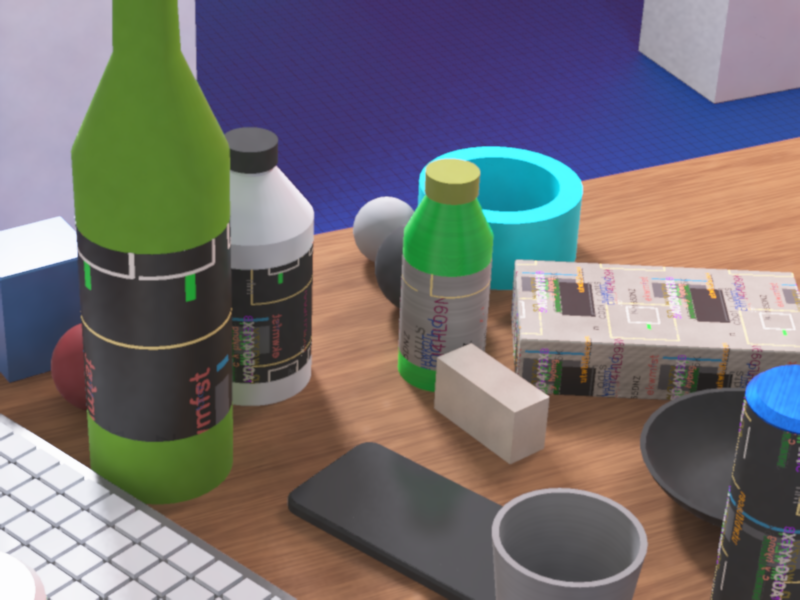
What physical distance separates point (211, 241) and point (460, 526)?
19.4 cm

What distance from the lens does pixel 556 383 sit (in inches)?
40.06

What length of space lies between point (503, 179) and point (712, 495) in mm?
317

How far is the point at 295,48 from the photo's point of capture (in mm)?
2929

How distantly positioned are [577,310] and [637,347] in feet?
0.153

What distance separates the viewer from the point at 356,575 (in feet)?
2.888

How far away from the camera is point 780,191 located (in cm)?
125.0

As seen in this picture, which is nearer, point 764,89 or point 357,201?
point 357,201

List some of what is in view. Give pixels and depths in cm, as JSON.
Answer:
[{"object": "bottle", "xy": [444, 272], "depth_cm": 97.8}, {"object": "box", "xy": [649, 328], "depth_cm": 101.8}]

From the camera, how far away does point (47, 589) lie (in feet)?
2.746

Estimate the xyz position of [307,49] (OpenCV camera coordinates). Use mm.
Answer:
(-152, -413, 2927)

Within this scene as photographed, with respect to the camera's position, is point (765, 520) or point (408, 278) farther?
point (408, 278)

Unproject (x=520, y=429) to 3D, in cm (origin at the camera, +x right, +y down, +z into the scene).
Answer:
(6.5, 7.0, 95.6)

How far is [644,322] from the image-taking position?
1.023m

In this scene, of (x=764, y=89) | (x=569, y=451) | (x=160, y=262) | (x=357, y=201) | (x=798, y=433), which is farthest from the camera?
(x=764, y=89)

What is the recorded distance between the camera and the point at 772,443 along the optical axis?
30.84 inches

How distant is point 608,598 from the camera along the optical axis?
0.755 meters

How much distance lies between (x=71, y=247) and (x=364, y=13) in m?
2.119
